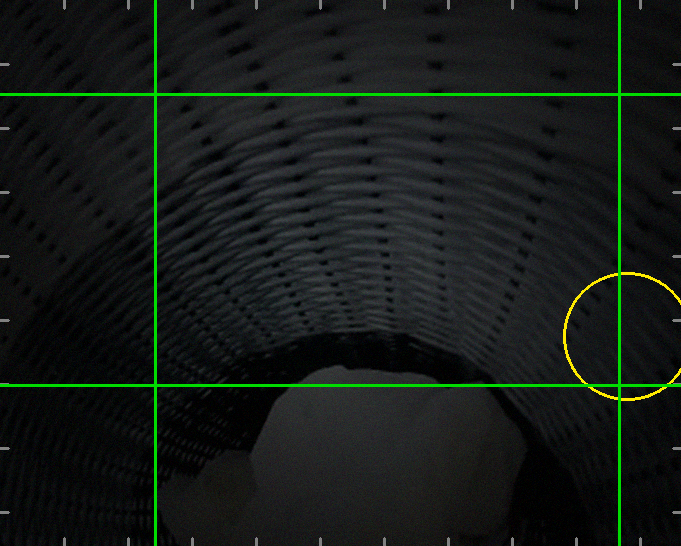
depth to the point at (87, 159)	16.0 cm.
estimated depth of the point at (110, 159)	16.4 cm.
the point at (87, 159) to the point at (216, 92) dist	7.6 cm.
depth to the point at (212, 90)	14.9 cm.
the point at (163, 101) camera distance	15.2 cm.
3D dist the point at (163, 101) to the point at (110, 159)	4.3 cm.
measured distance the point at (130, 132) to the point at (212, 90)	4.8 cm.
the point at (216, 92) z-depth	14.9 cm.
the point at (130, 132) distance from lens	15.9 cm.
